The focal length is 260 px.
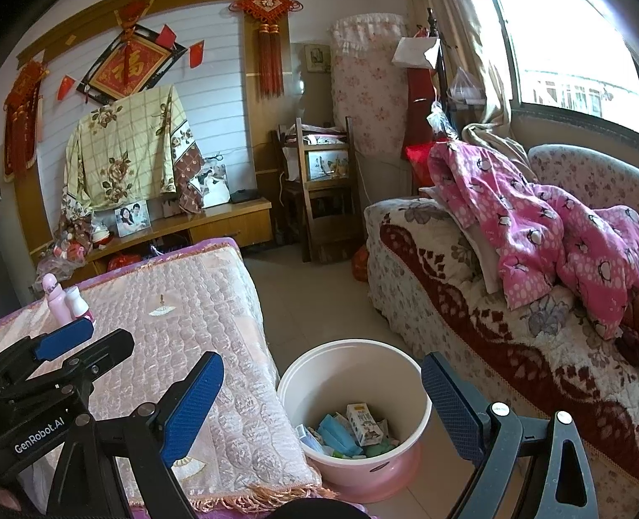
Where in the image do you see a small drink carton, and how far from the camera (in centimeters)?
(363, 423), 47.4 centimeters

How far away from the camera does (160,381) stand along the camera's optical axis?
0.315m

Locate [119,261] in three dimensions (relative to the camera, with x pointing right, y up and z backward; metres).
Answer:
(-1.272, 0.022, -1.293)

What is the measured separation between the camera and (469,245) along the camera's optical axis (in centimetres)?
63.7

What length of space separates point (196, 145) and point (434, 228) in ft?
4.907

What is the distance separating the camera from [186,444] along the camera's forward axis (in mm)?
66

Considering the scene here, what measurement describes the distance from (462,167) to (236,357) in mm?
693

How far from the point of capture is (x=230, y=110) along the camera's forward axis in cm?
154.6

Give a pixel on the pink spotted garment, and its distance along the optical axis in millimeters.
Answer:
(538, 239), 457 millimeters

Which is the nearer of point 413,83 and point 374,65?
point 413,83

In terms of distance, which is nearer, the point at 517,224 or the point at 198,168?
the point at 517,224

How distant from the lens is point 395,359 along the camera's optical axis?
0.458m

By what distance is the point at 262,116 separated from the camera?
1635mm

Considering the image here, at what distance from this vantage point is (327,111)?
1.802 meters

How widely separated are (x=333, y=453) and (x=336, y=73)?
198.1 centimetres

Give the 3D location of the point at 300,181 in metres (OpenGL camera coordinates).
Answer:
(-0.109, 0.456, -1.463)

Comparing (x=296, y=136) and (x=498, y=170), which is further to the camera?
(x=296, y=136)

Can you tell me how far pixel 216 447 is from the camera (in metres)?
0.222

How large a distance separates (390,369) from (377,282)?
0.594 m

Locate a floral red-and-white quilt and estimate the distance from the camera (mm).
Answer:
(463, 305), 551 mm
